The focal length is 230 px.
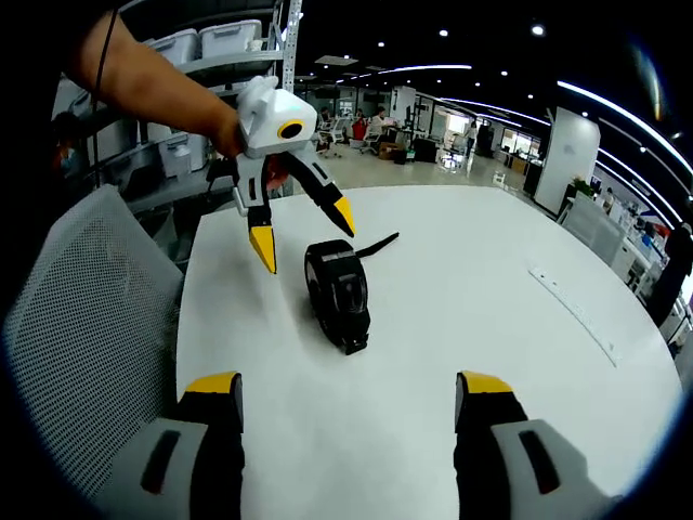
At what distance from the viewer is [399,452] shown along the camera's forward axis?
14.0 cm

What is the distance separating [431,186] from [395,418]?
693 mm

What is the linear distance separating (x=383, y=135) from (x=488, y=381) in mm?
5024

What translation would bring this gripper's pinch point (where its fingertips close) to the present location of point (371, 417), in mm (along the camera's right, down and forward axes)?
(15, 67, 41)

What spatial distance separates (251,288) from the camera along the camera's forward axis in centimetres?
27.9

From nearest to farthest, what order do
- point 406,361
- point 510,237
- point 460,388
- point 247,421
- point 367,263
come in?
point 460,388 → point 247,421 → point 406,361 → point 367,263 → point 510,237

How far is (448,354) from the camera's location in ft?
0.717

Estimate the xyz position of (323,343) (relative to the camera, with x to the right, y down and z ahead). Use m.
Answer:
(-0.027, 0.078, 0.225)

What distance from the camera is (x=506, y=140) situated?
434.4 cm

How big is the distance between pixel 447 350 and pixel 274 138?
28.4 centimetres

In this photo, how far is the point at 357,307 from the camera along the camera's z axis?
201mm

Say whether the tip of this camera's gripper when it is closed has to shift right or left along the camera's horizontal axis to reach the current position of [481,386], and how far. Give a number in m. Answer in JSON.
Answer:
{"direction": "right", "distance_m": 0.057}

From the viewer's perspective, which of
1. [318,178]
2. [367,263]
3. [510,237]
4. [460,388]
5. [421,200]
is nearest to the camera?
[460,388]

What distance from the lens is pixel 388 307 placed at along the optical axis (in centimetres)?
27.0

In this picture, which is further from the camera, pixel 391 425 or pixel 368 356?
pixel 368 356

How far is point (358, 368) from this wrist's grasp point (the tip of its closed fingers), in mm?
87

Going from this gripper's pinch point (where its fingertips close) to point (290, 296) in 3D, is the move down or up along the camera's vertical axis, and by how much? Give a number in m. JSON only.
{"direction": "up", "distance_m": 0.027}

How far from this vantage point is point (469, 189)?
0.746 meters

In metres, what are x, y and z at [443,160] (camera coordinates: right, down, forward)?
(2.106, -2.398, 4.448)

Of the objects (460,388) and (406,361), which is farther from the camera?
(406,361)

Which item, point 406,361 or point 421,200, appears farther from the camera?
point 421,200

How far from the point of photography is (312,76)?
181.80 inches

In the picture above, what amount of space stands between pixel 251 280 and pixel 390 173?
358.6cm

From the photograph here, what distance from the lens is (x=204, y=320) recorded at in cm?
23.0

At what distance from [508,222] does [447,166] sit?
15.445 ft

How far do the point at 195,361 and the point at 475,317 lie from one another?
335 mm

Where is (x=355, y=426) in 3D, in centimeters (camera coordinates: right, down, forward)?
(0.5, 13.3, 15.9)
